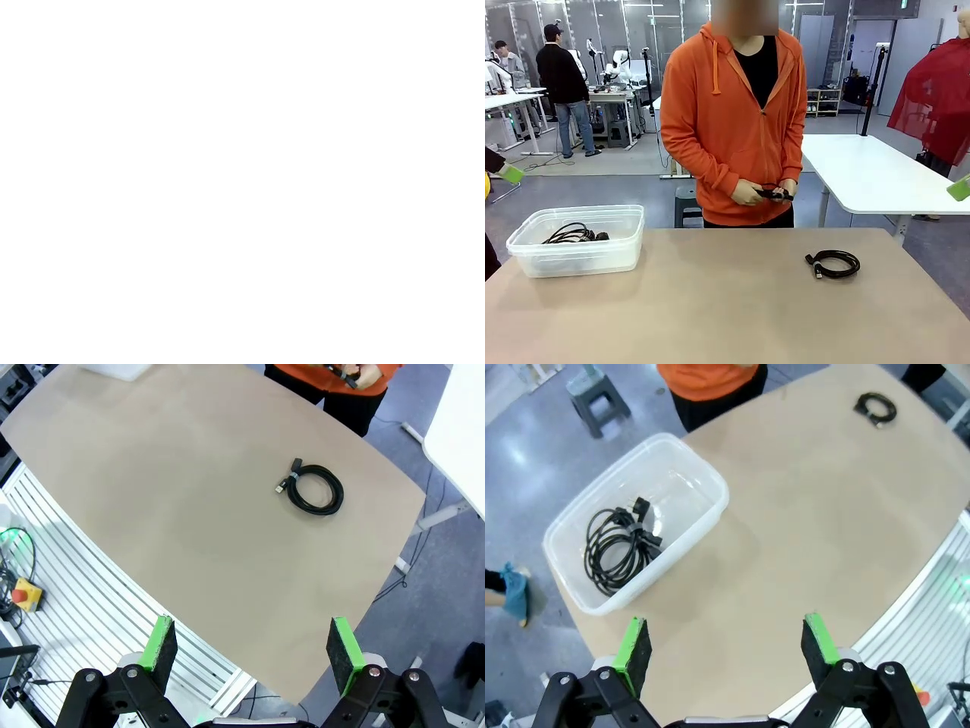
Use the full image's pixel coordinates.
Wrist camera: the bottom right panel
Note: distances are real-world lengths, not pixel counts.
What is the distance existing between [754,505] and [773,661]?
0.315 metres

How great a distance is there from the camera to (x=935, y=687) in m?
0.561

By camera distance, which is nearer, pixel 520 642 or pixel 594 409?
pixel 520 642

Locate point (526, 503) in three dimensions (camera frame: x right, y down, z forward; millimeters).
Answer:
(-1494, -358, 1656)

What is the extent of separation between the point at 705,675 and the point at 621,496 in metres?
0.393

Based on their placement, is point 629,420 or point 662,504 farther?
point 629,420

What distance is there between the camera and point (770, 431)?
0.626m

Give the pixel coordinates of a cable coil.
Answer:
[617, 549]

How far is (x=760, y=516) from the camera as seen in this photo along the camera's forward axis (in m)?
0.563

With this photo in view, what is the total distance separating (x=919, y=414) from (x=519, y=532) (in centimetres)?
233.6

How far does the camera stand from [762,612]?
50.9 cm

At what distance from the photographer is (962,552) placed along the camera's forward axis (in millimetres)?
665

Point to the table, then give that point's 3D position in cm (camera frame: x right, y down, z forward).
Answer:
(803, 538), at (15.7, -2.5, 54.6)

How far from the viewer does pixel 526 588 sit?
1.467m

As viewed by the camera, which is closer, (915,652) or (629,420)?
(915,652)

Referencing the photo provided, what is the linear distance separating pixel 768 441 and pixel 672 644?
0.497 meters

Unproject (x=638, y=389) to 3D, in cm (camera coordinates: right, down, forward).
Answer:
(-71.5, -131.0, 188.5)

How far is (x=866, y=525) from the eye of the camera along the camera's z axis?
55.0cm

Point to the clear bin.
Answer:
(706,466)

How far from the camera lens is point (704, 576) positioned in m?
0.533
